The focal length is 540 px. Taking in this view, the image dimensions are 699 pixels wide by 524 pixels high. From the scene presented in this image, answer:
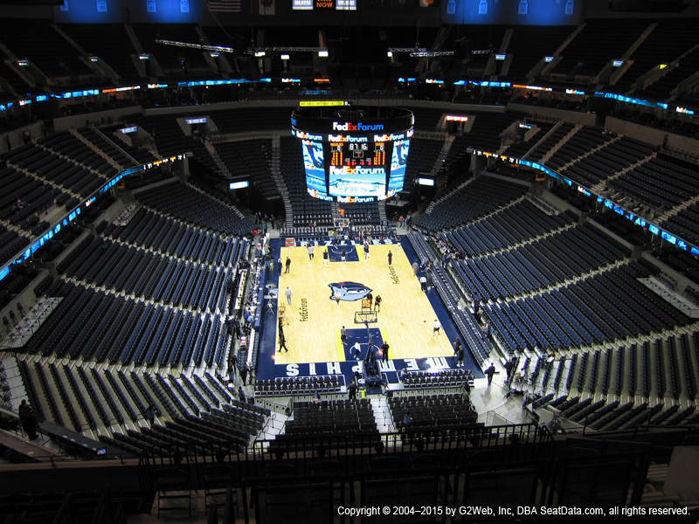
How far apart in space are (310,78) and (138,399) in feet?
118

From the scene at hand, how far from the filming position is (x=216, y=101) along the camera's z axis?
144ft

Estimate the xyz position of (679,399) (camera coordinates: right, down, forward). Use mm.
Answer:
(10006, 4175, 16375)

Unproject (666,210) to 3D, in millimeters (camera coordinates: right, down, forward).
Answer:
(14147, -2283, 24109)

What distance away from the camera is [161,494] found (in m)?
8.36

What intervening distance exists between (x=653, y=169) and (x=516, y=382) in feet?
49.0

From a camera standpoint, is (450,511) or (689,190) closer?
(450,511)

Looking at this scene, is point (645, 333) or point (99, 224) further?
point (99, 224)

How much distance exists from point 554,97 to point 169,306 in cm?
3237

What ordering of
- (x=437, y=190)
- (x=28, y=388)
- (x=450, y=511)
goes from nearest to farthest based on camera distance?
(x=450, y=511) → (x=28, y=388) → (x=437, y=190)

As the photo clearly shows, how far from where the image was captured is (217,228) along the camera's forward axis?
33625 mm

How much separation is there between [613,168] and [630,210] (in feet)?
16.8

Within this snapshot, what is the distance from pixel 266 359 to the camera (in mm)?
22562

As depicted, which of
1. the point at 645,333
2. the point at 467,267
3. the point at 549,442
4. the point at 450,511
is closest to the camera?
the point at 450,511

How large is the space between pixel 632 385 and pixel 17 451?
17.7 meters

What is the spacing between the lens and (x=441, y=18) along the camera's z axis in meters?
47.0

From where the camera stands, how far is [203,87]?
4441cm

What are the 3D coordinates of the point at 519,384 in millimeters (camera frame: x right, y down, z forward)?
(6356, 4591, 20188)

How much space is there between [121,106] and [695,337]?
121 feet

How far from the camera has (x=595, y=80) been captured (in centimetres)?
3622

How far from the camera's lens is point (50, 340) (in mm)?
18797

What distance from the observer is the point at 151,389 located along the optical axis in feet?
59.8

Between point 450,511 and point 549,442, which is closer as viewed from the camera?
point 450,511
